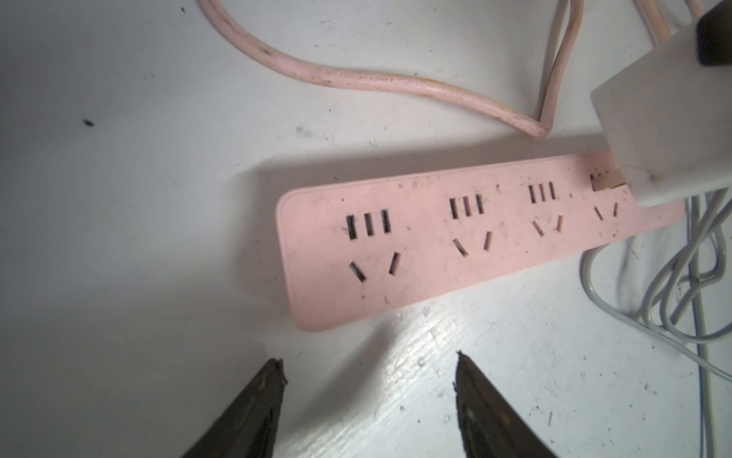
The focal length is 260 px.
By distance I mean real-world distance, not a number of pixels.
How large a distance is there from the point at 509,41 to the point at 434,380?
7.17 inches

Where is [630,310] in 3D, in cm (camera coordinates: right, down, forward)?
(17.6, 5.4, 17.0)

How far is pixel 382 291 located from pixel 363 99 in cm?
8.2

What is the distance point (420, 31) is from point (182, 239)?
0.143 meters

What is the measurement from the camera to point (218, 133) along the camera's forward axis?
10.0cm

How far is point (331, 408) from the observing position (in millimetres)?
107

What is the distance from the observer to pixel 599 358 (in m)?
0.157

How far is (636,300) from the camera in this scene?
0.172 meters

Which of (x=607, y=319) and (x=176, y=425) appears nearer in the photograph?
(x=176, y=425)

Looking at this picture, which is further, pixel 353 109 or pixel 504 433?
pixel 353 109

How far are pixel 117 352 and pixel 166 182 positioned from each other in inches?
2.21

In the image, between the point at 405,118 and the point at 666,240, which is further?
the point at 666,240

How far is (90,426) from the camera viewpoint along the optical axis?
0.272 ft

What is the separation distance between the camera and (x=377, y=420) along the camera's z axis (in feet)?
0.367

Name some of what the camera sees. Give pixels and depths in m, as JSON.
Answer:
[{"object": "pink power strip", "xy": [435, 245], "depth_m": 0.097}]

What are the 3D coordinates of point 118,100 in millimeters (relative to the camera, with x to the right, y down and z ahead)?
(-88, -41, 92)

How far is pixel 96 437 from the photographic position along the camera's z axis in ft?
0.273

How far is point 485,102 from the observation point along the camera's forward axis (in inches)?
5.23
